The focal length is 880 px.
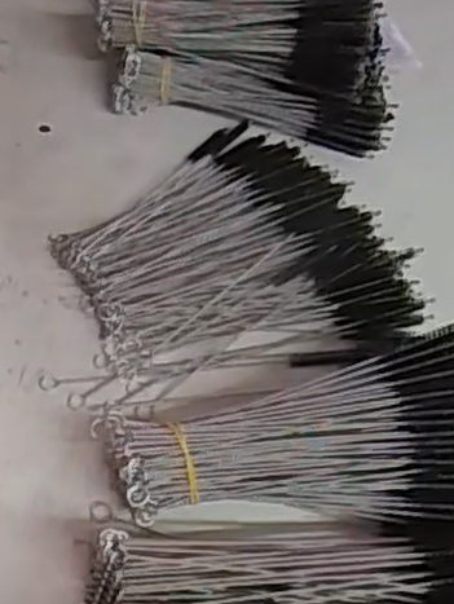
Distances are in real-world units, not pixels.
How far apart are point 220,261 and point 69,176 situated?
126 mm

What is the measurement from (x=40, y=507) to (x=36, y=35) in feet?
1.424

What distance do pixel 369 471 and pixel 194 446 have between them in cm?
9.0

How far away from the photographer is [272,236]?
565mm

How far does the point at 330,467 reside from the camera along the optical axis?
0.444 meters

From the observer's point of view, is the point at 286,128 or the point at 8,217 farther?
the point at 286,128

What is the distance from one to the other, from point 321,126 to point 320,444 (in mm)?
284

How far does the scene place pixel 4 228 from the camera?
0.551 m

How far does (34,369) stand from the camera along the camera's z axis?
48.2cm

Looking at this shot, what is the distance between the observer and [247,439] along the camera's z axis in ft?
1.441

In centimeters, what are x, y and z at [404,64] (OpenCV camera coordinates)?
(14.7, -20.0, 75.3)

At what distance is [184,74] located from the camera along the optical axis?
639mm

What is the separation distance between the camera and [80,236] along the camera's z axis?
21.58 inches

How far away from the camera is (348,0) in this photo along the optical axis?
62.6 cm

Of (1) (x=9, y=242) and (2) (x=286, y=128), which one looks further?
(2) (x=286, y=128)

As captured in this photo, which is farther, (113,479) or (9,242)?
(9,242)

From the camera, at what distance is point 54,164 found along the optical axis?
0.598m

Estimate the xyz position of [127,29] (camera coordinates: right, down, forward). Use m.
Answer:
(-0.073, -0.198, 0.628)

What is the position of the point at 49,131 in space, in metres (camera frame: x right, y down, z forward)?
(-0.129, -0.124, 0.622)

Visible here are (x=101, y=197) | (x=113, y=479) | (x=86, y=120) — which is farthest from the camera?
(x=86, y=120)

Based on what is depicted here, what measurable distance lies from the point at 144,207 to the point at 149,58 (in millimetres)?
132

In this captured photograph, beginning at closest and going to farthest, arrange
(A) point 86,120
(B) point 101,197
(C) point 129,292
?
(C) point 129,292, (B) point 101,197, (A) point 86,120

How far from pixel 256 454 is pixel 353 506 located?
58 millimetres
